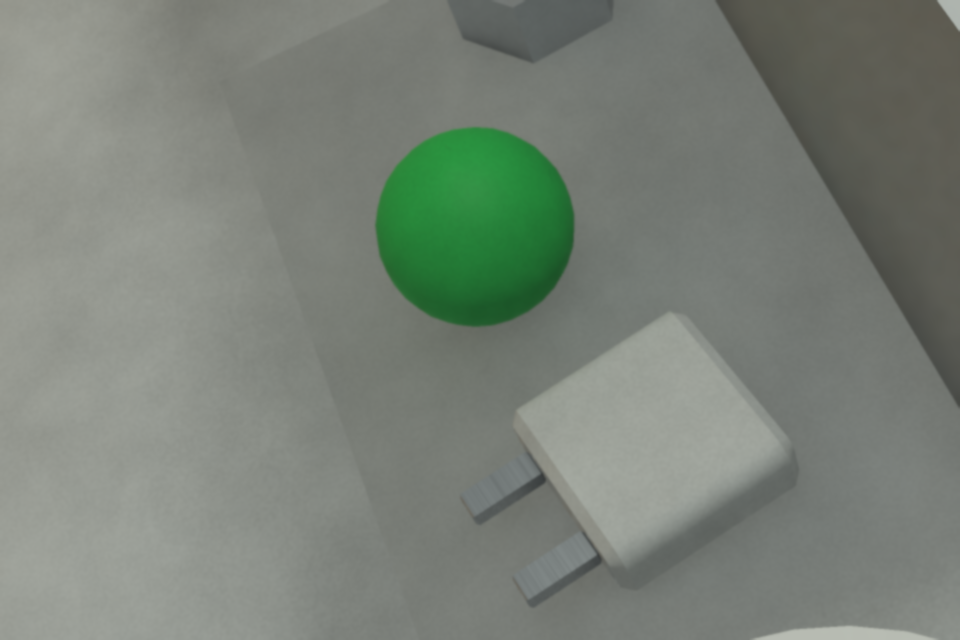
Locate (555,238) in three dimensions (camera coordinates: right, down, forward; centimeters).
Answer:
(1.6, -1.7, 34.3)

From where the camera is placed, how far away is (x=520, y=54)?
40.6 centimetres

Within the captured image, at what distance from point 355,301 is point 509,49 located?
0.251ft

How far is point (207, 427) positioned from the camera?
1.230 feet

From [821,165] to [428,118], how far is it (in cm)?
10.0

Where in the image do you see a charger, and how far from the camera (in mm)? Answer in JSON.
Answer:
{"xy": [641, 459], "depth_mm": 319}

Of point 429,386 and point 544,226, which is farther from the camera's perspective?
point 429,386

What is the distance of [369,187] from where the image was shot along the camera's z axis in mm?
399

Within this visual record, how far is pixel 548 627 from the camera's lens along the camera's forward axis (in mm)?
324

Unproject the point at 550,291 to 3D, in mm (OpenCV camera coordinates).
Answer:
(15, -6, 355)

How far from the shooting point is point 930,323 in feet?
1.04

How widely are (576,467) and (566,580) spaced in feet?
0.07

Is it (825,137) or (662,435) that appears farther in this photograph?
(825,137)

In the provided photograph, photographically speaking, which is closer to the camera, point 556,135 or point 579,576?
point 579,576

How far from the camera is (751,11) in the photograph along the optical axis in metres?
0.36

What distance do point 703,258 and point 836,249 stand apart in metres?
0.03

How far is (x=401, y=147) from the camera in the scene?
0.40 m

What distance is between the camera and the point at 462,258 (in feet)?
1.10
